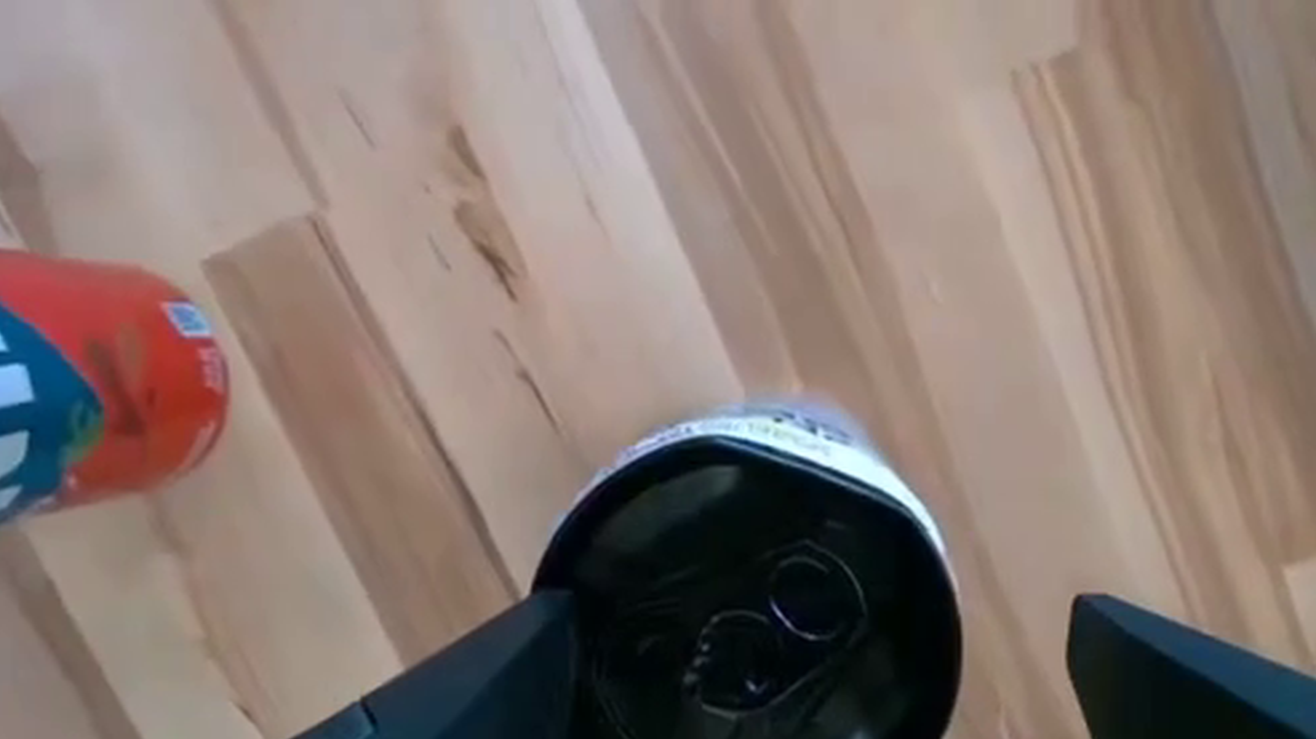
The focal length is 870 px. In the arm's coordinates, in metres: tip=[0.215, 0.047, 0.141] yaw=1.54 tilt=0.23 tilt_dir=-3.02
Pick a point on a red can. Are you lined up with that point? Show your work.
Red can: at (60, 374)
Spot straight below the gripper: (839, 598)
Error right in the image ≈ -0.169 m
Error up in the image ≈ 0.029 m
Image right, in the arm's axes = (cos(yaw), sin(yaw)) = (cos(1.54), sin(1.54)) = (0.031, 1.000)
Image up, in the arm's axes = (-sin(yaw), cos(yaw)) = (-1.000, 0.031)
Move = error right · image right + error up · image up = -0.169 · (0.031, 1.000) + 0.029 · (-1.000, 0.031) = (-0.034, -0.168) m
Target = tip + move = (0.215, 0.047) + (-0.034, -0.168) = (0.181, -0.121) m
Distance to move = √((-0.034)² + (-0.168)²) = 0.171 m
Lined up (within 0.02 m)? 0.171 ≥ 0.02, so no
